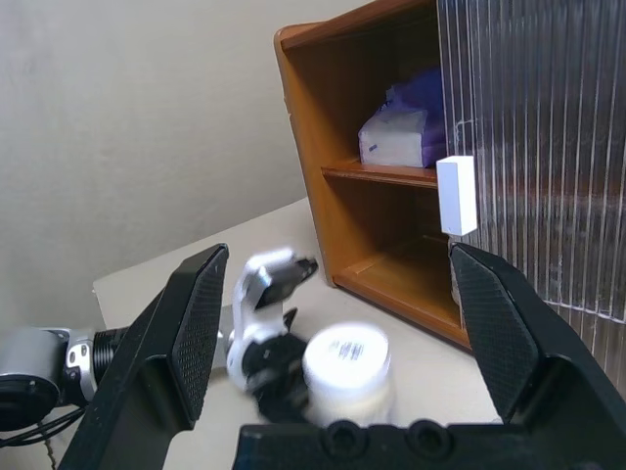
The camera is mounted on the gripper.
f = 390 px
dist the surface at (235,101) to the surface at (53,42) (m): 0.368
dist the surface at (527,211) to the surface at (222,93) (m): 0.788
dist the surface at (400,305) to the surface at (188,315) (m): 0.340
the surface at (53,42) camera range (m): 0.738
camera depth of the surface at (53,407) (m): 0.290
